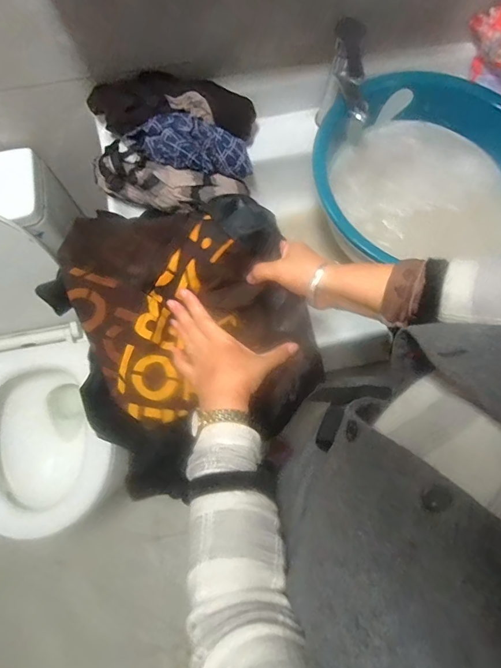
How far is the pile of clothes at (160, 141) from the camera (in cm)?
68.8
